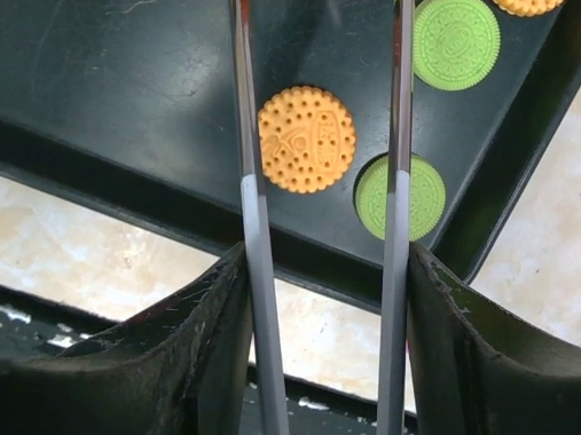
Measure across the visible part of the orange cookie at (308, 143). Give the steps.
Actual size ~ 4.9 cm
Endpoints: (303, 84), (313, 193)
Apparent size = sqrt((313 - 303)**2 + (193 - 84)**2) = 109 px
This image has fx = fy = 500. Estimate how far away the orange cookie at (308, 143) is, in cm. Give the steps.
Distance from the camera = focal length * actual size / apparent size = 500 * 4.9 / 109 = 22.5 cm
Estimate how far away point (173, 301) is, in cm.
9.8
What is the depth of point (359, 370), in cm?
27.5
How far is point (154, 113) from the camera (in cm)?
22.0
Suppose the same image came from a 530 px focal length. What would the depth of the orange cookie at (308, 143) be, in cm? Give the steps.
Distance from the camera = focal length * actual size / apparent size = 530 * 4.9 / 109 = 23.8 cm
